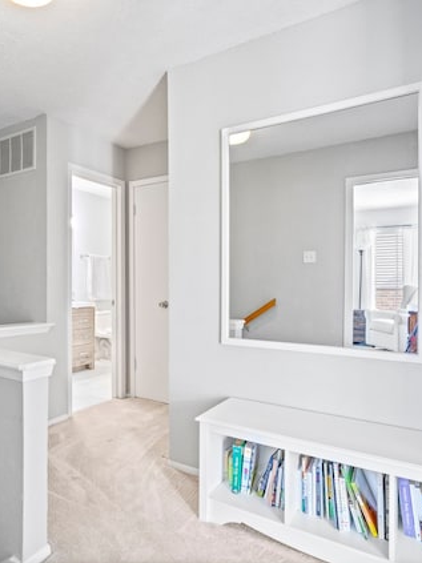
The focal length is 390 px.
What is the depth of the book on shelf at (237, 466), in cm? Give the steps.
Edge pixels: (238, 440), (234, 492)
Actual span ~ 23.7 cm
Span in the image = sqrt((238 - 234)**2 + (492 - 440)**2) = 52 px
Distance from the camera = focal length * actual span / span in the image = 390 * 23.7 / 52 = 177.8 cm
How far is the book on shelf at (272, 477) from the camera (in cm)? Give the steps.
Edge pixels: (277, 450), (271, 505)
Actual span ~ 24.0 cm
Span in the image = sqrt((277 - 271)**2 + (505 - 450)**2) = 55 px
Distance from the camera = focal length * actual span / span in the image = 390 * 24.0 / 55 = 170.2 cm
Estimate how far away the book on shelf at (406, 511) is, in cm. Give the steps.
Edge pixels: (403, 478), (408, 536)
Actual span ~ 20.9 cm
Span in the image = sqrt((408 - 403)**2 + (536 - 478)**2) = 58 px
Distance from the camera = focal length * actual span / span in the image = 390 * 20.9 / 58 = 140.5 cm
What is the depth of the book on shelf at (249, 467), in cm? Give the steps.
Edge pixels: (251, 442), (244, 492)
Actual span ~ 22.6 cm
Span in the image = sqrt((251 - 244)**2 + (492 - 442)**2) = 50 px
Distance from the camera = focal length * actual span / span in the image = 390 * 22.6 / 50 = 176.3 cm
